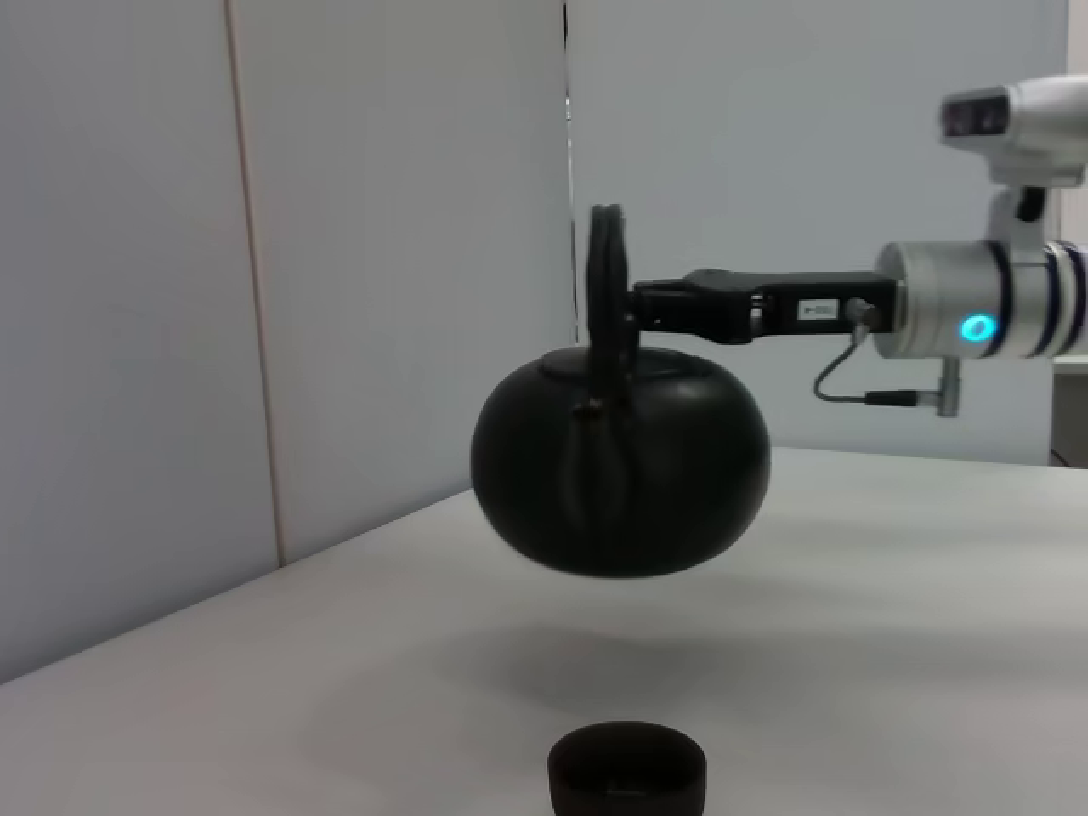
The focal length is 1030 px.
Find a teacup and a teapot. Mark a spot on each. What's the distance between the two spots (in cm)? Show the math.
Teacup: at (624, 774), depth ≈ 35.2 cm
Teapot: at (621, 459), depth ≈ 39.2 cm
Difference across the image ≈ 10.4 cm
Depth difference = 39.2 - 35.2 = 4.0 cm
Distance = √(difference across the image² + depth difference²) = √(10.4² + 4.0²) = 11.1 cm
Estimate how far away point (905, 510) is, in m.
0.689
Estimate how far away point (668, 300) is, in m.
0.448
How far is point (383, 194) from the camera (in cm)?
71.5
